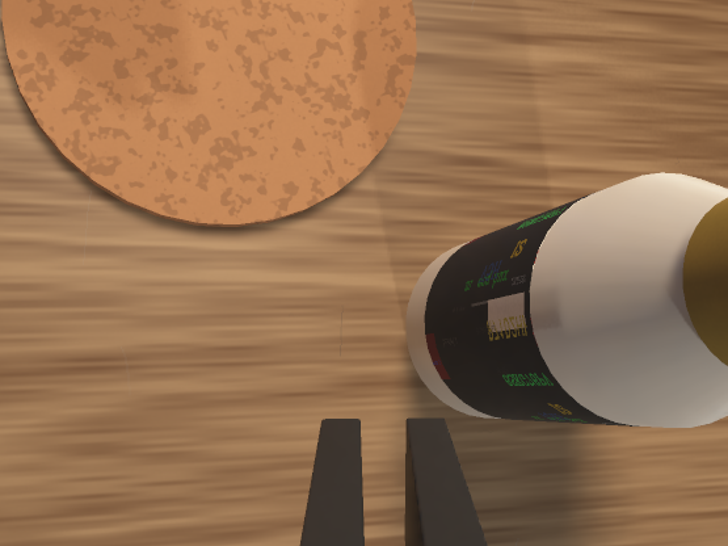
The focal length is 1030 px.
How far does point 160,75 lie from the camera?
0.813 feet

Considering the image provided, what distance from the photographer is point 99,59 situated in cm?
24.4

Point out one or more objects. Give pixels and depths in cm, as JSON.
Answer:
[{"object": "coaster", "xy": [213, 76], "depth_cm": 25.1}, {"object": "bottle", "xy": [660, 302], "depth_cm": 16.3}]

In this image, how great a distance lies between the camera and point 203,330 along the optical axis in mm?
248

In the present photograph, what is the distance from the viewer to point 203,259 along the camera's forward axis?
250 mm

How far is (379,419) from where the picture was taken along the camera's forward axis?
0.26 m

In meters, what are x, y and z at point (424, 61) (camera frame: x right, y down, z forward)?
(0.016, -0.056, 0.272)

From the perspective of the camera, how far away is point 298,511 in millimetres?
249

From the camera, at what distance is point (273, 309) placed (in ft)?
0.83

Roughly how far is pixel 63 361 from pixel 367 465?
0.08 metres

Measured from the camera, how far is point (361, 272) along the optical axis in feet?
0.85

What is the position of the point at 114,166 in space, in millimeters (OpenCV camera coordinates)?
(-59, -25, 242)
